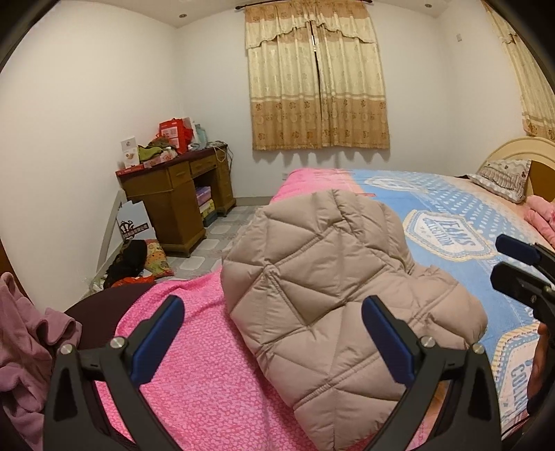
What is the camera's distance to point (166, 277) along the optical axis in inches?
53.48

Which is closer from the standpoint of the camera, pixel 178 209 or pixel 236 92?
pixel 178 209

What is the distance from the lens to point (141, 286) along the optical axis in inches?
13.01

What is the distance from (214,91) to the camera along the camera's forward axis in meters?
1.91

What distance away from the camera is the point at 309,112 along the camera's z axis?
5.940ft

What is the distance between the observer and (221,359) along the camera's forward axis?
0.21 metres

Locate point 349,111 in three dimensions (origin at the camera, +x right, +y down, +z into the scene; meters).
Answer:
(0.754, -1.223, 1.707)

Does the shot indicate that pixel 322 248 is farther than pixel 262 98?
No

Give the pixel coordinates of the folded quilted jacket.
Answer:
[322, 278]

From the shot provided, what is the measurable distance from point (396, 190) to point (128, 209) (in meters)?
1.76

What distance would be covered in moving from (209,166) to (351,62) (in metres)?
1.78

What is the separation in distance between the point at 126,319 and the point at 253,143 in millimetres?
2177

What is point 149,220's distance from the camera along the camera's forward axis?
4.806 feet

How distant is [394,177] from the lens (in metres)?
1.00

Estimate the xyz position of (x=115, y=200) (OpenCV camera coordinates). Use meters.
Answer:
(-1.251, -0.297, 1.354)

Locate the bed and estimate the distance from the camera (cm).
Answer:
(451,194), 71.7 cm

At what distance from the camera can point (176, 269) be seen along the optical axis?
1.46 meters

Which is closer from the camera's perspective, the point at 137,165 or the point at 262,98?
the point at 137,165

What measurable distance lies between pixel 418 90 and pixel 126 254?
3.03 meters
